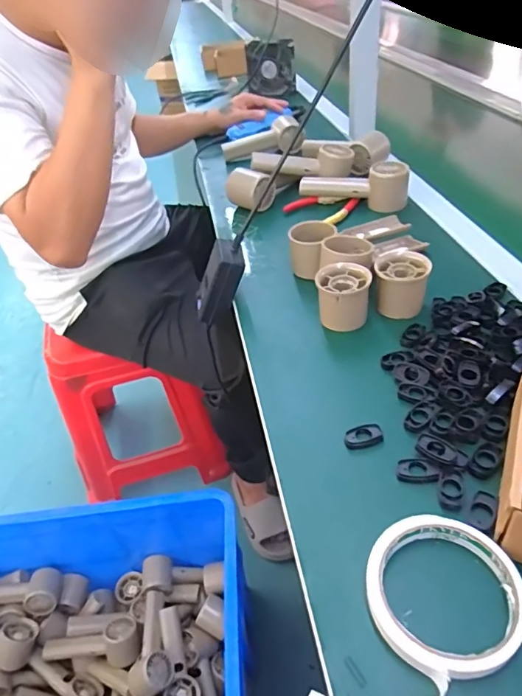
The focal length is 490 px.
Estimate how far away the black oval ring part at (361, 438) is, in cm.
41.5
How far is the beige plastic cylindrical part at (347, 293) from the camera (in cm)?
52.3
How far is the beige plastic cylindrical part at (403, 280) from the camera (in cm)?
53.1
